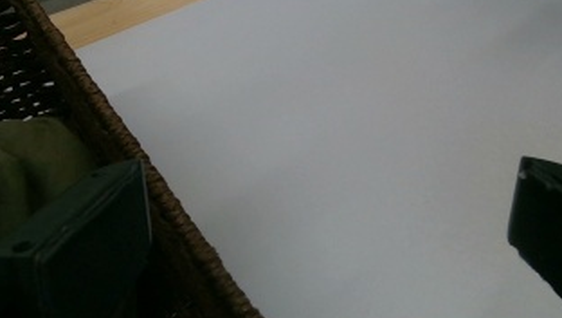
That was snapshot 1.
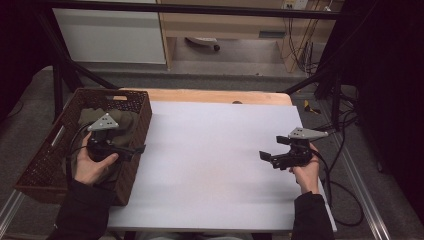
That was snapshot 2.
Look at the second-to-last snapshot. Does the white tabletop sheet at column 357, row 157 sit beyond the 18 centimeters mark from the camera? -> yes
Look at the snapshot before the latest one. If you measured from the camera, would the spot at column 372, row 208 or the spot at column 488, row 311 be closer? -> the spot at column 488, row 311
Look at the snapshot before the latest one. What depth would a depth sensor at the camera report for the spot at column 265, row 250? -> 24.6 centimeters
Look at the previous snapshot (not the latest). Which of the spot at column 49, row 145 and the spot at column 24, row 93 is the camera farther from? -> the spot at column 24, row 93
